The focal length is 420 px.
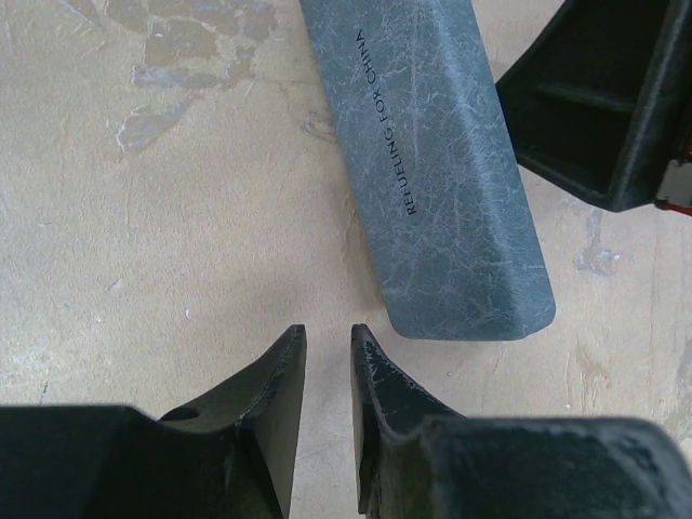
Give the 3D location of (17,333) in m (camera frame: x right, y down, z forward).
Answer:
(-0.119, 0.025, 0.148)

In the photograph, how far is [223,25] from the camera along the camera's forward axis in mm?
181

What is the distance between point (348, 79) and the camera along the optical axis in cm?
15.6

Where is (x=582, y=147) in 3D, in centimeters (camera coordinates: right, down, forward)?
(6.8, -3.4, 12.2)

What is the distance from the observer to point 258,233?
7.09 inches

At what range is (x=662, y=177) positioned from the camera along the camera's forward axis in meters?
0.102

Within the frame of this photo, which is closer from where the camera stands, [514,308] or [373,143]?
[514,308]

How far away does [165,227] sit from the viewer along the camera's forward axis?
0.167 m

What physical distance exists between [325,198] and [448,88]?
0.272 ft

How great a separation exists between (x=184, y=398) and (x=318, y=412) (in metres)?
0.056

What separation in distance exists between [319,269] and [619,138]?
12.1cm

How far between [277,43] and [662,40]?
0.151 m

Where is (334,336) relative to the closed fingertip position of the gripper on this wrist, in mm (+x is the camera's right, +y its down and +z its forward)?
(1, 8, 40)

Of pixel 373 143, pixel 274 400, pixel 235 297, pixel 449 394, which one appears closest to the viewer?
pixel 274 400

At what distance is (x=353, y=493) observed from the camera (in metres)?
0.186

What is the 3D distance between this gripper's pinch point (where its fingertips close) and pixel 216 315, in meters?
0.052

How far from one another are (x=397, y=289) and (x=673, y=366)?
22.0 cm

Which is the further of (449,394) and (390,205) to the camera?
(449,394)

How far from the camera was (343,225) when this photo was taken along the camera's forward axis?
0.635 feet

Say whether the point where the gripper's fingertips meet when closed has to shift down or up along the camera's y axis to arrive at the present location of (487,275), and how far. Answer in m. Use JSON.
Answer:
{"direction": "up", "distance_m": 0.021}

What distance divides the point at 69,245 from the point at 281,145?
9.2cm

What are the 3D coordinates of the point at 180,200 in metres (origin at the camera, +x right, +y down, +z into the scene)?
(-0.069, -0.025, 0.170)

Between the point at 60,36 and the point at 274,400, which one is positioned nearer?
the point at 274,400

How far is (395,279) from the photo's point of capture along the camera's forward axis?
16.3 centimetres

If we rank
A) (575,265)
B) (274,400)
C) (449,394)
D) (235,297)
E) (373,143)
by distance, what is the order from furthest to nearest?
(575,265) > (449,394) > (235,297) > (373,143) > (274,400)

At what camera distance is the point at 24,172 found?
15.2 centimetres

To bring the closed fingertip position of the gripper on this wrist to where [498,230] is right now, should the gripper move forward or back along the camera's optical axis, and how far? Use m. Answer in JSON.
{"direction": "back", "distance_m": 0.025}
